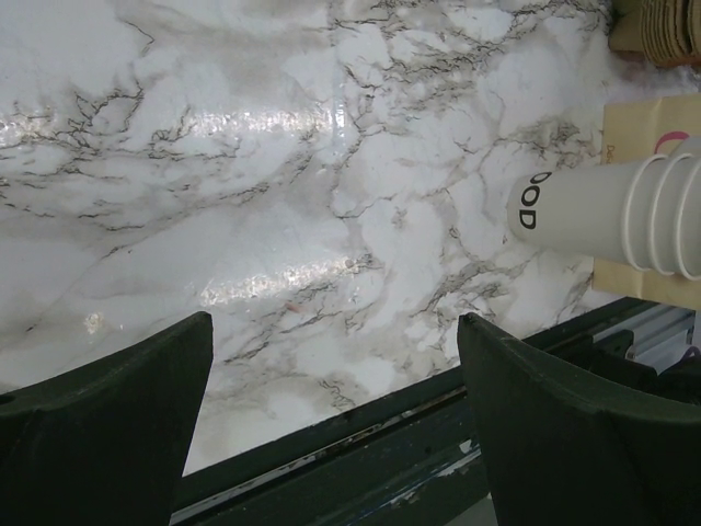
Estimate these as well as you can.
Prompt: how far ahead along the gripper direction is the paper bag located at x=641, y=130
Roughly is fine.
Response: 30 centimetres

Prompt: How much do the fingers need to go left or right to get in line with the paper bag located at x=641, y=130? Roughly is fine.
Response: 30 centimetres to the right

